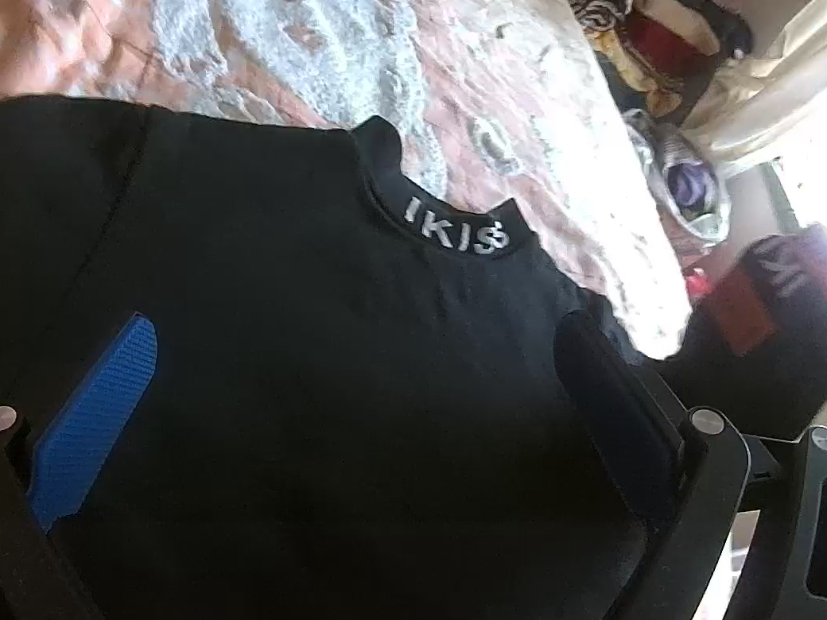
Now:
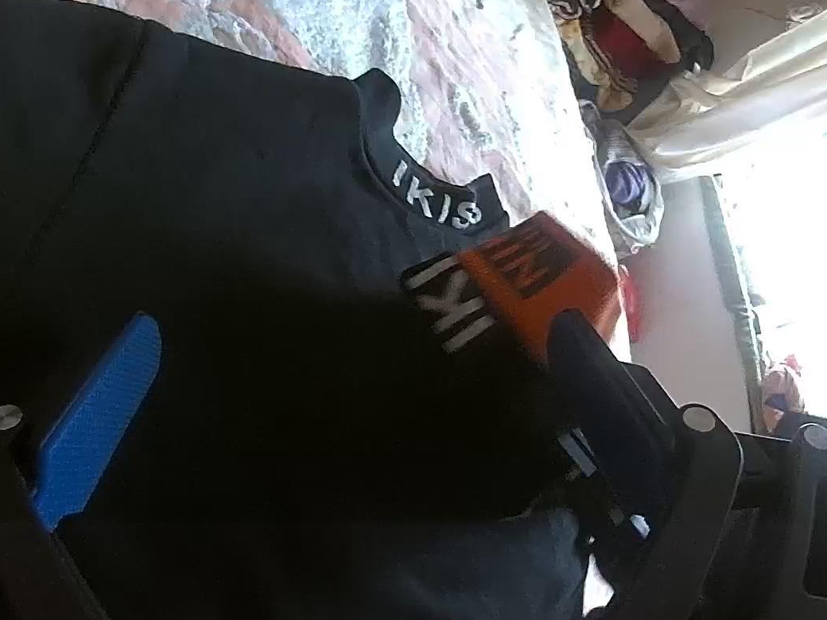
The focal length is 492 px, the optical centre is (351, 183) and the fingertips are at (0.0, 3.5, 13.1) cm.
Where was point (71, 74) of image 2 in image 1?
[88, 156]
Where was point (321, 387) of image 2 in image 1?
[339, 409]
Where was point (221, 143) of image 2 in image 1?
[226, 201]
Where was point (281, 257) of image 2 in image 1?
[291, 295]
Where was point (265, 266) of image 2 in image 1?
[277, 304]
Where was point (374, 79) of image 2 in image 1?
[373, 126]
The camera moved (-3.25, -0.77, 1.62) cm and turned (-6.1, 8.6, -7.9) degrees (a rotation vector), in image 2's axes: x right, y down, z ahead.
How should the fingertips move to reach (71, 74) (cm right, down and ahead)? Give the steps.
In image 1: (88, 156)
Lens distortion: large, but it has little effect on this depth
Without the rotation = (88, 156) rotated by (6.1, -8.6, 7.9) degrees = (-10, 52)
Parallax in x = -10 - 71 = -81 px
Pixels from centre = -10 - 351 = -361 px
Depth = (focal length * move right - pixels from centre * move ahead) / parallax = (492 * (-3.25) - (-361) * 1.62) / (-81) = (-1599 - (-584.82)) / (-81) = -1014.18 / (-81) = 12.5 cm
Right of the camera ~ -8.2 cm
Down from the camera ~ -3.2 cm
From the fingertips = (right, down, depth) - fingertips = (-8.2, -3.2, 12.5) - (0.0, 3.5, 13.1) = (-8.2, -6.7, -0.6) cm
Between the fingers? no
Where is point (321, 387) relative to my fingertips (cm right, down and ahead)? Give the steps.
In image 1: (339, 409)
Lens distortion: large, but it has little effect on this depth
Without the rotation = (339, 409) rotated by (6.1, -8.6, 7.9) degrees = (240, 343)
Parallax in x = 240 - 321 = -81 px
Pixels from centre = 240 - 351 = -111 px
Depth = (focal length * move right - pixels from centre * move ahead) / parallax = (492 * (-3.25) - (-111) * 1.62) / (-81) = (-1599 - (-179.82)) / (-81) = -1419.18 / (-81) = 17.5 cm
Right of the camera ~ -1.1 cm
Down from the camera ~ 7.8 cm
From the fingertips = (right, down, depth) - fingertips = (-1.1, 7.8, 17.5) - (0.0, 3.5, 13.1) = (-1.1, 4.3, 4.4) cm
Between the fingers? no
